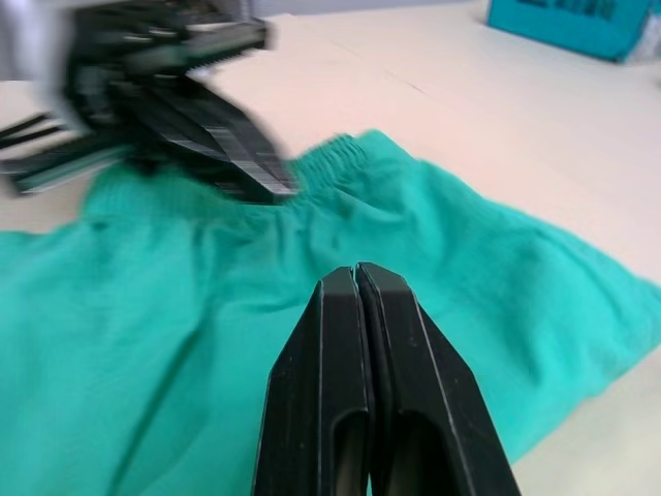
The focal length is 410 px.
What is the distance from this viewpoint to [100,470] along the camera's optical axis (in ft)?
0.364

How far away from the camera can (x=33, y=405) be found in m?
0.122

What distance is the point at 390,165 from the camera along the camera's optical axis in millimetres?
198

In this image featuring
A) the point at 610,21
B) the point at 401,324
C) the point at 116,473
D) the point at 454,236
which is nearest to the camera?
the point at 401,324

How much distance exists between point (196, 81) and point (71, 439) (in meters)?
0.130

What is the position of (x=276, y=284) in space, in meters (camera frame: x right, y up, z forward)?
(-0.022, -0.015, 0.159)

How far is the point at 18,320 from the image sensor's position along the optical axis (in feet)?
0.457

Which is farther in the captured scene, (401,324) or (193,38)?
(193,38)

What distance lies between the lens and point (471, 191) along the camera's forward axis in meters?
0.182

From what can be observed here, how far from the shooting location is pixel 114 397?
12.4cm

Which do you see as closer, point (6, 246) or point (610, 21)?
point (6, 246)

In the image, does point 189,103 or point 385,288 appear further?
point 189,103

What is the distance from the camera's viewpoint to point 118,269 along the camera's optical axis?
6.30 inches

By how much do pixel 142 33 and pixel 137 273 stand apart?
0.286 feet

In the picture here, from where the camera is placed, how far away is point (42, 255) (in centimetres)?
16.2

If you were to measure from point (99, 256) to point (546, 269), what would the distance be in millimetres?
174

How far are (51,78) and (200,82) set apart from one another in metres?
0.054

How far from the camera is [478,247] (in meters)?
0.164

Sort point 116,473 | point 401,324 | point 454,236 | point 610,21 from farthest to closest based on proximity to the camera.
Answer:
point 610,21 > point 454,236 > point 116,473 > point 401,324

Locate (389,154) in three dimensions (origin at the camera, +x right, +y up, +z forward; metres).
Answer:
(0.029, 0.047, 0.206)

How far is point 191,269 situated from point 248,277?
2.3cm

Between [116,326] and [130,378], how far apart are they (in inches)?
0.89

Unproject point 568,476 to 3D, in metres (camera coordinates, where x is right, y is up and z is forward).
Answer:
(0.071, -0.069, 0.121)
